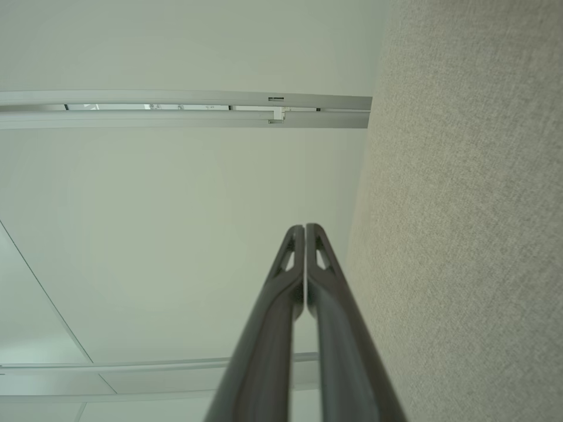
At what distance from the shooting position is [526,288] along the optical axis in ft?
0.453

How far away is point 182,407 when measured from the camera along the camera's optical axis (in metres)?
1.282

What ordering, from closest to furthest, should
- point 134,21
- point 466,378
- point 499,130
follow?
point 499,130
point 466,378
point 134,21

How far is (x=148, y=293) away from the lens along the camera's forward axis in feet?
3.156

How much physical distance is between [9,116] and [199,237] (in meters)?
0.506

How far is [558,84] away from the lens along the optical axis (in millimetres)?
119

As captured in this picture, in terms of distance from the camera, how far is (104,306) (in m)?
0.981

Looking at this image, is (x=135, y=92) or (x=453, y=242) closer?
(x=453, y=242)

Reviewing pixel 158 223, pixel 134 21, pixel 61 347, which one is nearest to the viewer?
pixel 134 21

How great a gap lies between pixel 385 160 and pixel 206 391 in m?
1.409

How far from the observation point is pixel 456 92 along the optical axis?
0.620ft

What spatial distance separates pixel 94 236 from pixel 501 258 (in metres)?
0.932

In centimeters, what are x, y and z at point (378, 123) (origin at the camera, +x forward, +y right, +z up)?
(34.0, 11.6, 10.3)

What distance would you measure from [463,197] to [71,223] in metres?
0.923

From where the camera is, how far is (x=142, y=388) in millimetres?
1276

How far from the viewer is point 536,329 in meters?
0.133

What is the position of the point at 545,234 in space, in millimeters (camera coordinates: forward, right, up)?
(128, 125, -11)

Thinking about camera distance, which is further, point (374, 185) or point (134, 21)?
point (134, 21)

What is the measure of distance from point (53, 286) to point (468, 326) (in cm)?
112.5

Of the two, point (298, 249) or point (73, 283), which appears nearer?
point (298, 249)

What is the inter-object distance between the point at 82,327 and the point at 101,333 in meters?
0.064

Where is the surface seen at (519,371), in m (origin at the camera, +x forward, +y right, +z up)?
(0.142, 0.126, -0.085)

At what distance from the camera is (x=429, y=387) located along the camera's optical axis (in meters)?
0.224
